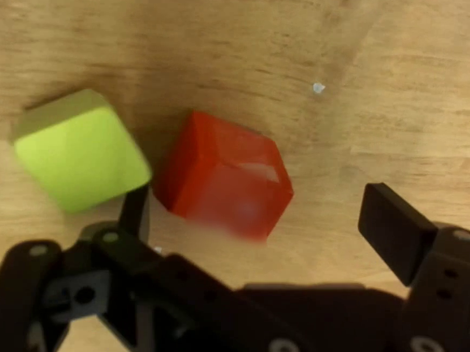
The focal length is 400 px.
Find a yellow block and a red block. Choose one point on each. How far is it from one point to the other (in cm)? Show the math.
Yellow block: pixel (84, 155), depth ≈ 12.1 cm
Red block: pixel (223, 176), depth ≈ 13.3 cm
Difference in the image plane ≈ 4.4 cm
Depth difference = 13.3 - 12.1 = 1.2 cm
Distance = sqrt(difference in the image plane^2 + depth difference^2) = sqrt(4.4^2 + 1.2^2) = 4.6 cm
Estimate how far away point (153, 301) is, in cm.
9.0
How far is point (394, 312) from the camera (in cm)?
8.7
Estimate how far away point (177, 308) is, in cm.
8.3
